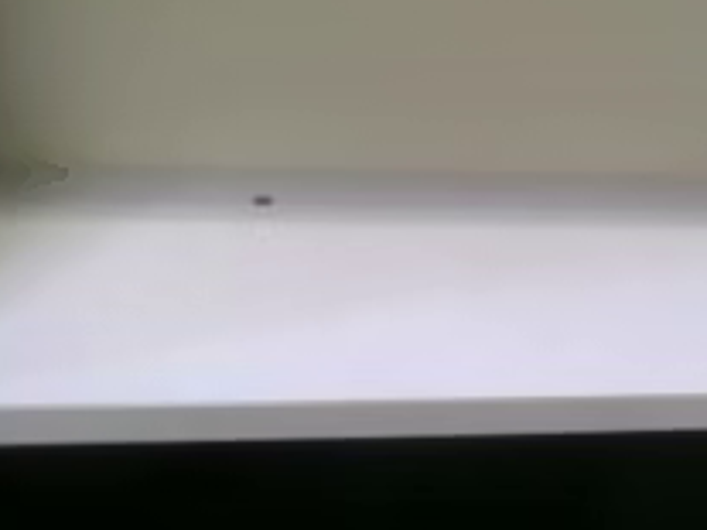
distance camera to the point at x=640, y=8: 18in
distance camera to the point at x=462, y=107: 19in
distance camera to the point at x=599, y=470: 18in
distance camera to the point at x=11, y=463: 18in
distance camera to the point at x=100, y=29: 18in
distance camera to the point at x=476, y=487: 18in
